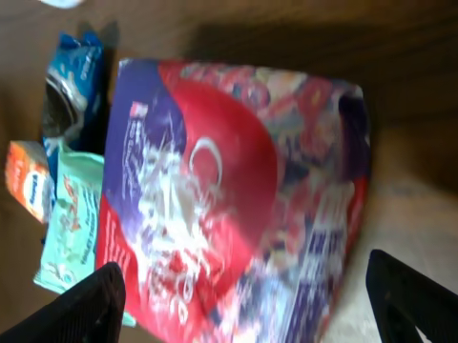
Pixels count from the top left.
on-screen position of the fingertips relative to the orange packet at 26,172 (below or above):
below
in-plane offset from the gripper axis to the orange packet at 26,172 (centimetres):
18.4 to the left, then 4.1 down
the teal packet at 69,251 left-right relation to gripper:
left
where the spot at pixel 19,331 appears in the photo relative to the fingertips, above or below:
below
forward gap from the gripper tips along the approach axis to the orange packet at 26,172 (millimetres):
168
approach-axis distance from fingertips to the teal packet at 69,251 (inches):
3.9
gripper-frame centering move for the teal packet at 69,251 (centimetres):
11.7 to the left, then 6.9 down
